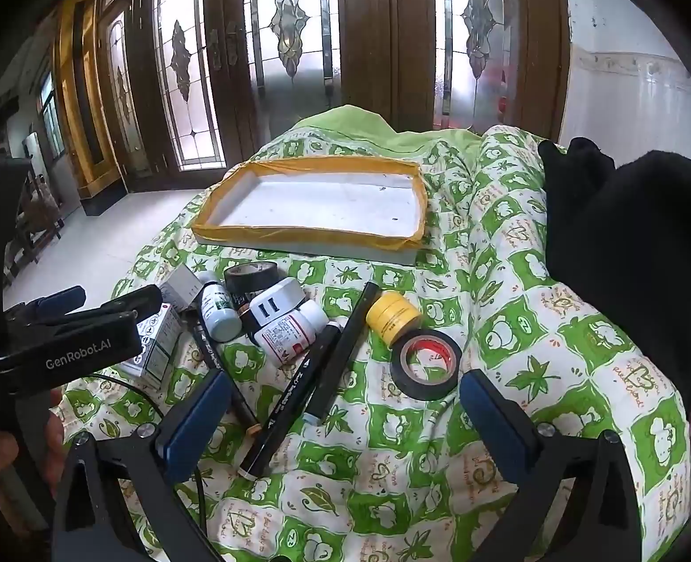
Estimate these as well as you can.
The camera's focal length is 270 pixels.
Going straight from the surface at <394, 380> to the surface at <225, 430> covers 14.2 cm.
Looking through the camera, the surface at <437, 113> is about 98.5 cm away.
The distance between the camera and the surface at <394, 380> comes out to 20.5 cm.
